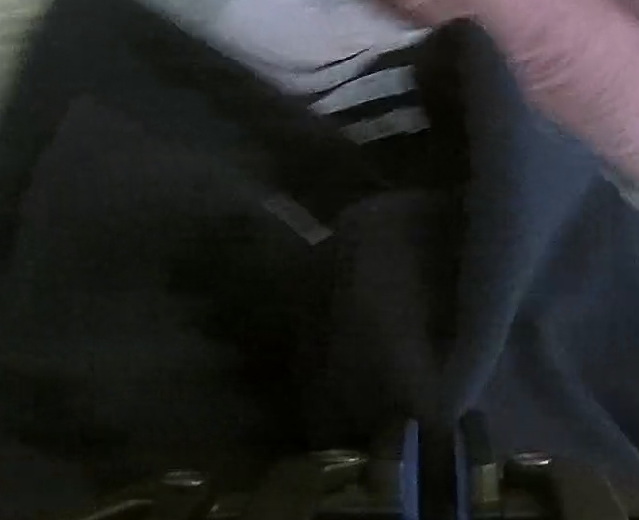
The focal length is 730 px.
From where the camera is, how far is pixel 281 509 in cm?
8.5

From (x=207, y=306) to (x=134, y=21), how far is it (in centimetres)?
12.3

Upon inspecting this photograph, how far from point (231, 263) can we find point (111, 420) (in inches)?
2.12

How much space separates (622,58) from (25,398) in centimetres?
37.1

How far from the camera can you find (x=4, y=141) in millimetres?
222

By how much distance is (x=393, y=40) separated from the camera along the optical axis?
0.392m

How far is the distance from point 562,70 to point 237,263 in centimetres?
28.0

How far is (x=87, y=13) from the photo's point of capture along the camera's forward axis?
0.250 m

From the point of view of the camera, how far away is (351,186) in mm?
253

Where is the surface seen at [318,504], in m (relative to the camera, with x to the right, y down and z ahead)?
(-0.001, 0.031, 0.088)

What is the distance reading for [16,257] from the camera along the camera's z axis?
0.180 meters

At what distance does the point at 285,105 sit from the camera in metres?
0.258

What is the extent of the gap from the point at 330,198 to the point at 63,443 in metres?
0.128

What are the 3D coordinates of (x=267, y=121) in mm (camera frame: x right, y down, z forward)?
(-19, -49, 257)

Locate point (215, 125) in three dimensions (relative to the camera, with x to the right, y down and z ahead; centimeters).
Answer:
(-3.7, -4.7, 25.3)

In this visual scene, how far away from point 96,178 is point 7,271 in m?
0.036

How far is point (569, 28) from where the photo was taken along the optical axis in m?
0.381

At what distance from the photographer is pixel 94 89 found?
238 millimetres
